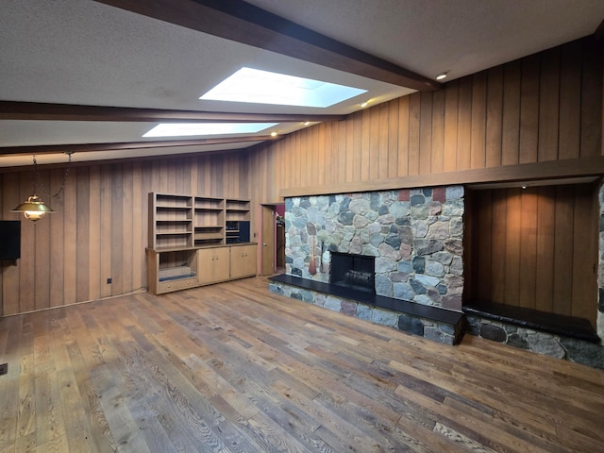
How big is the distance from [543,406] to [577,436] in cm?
28

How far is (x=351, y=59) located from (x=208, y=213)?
4.91 meters

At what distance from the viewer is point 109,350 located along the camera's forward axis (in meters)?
2.81

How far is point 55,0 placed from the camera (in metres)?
1.03

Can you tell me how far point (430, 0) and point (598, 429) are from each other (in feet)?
10.4

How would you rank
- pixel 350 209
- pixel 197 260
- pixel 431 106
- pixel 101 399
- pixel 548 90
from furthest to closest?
pixel 197 260 → pixel 350 209 → pixel 431 106 → pixel 548 90 → pixel 101 399

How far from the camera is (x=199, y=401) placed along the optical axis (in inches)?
80.4

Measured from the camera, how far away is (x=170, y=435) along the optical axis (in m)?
1.72

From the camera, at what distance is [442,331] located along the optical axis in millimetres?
3033

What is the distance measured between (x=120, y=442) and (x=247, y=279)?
4456 millimetres

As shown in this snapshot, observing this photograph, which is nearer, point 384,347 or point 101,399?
point 101,399

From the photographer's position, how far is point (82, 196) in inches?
175

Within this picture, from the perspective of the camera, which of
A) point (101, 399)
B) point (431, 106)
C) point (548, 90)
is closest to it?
point (101, 399)

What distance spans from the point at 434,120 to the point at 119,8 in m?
3.50

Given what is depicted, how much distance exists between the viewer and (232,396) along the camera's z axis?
210cm

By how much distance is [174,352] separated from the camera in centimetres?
278

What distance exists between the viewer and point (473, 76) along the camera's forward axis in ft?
10.3

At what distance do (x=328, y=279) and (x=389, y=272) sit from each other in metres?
1.19

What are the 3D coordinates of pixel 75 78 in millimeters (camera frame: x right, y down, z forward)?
(-1476, -964, 1641)

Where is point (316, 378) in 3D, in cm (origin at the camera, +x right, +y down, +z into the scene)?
(14, 142, 234)

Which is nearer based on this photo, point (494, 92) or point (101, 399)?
point (101, 399)

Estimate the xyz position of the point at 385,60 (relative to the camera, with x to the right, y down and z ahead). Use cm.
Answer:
(80, -158, 240)

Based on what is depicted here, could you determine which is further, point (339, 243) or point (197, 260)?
point (197, 260)
